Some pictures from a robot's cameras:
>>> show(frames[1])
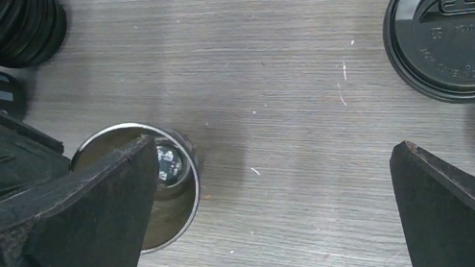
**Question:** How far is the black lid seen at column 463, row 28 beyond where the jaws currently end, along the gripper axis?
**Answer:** 10.2 centimeters

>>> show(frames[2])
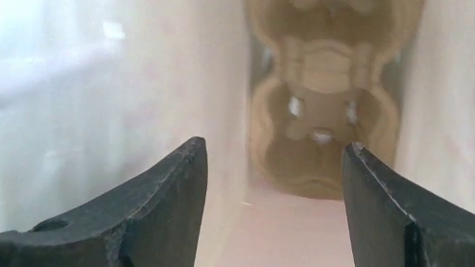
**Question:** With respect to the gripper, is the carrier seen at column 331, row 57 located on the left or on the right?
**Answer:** right

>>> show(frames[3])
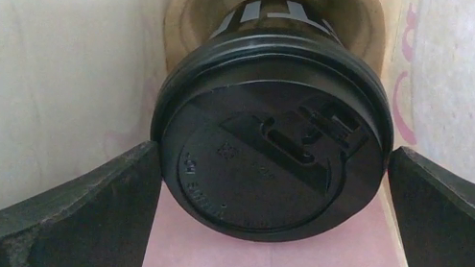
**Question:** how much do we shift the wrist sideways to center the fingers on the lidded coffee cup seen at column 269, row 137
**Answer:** left 0.1 centimeters

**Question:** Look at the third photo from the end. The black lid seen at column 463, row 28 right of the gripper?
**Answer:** yes

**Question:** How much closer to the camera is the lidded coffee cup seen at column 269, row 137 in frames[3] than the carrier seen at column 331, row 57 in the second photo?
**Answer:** 14.2 centimeters

